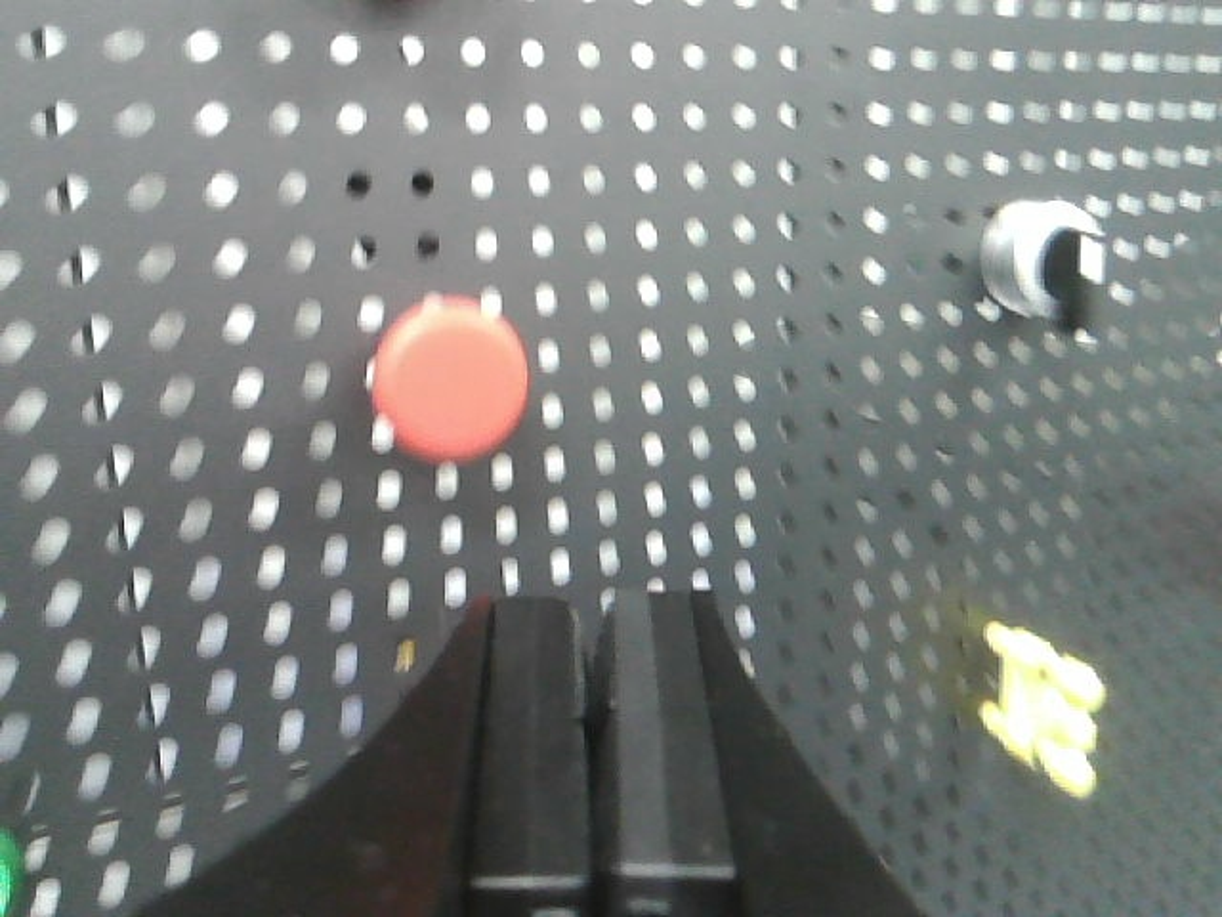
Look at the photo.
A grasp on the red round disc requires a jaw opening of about 3.9 cm.
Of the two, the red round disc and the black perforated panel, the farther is the black perforated panel.
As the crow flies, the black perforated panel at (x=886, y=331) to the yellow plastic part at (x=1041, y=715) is 14.5 cm.
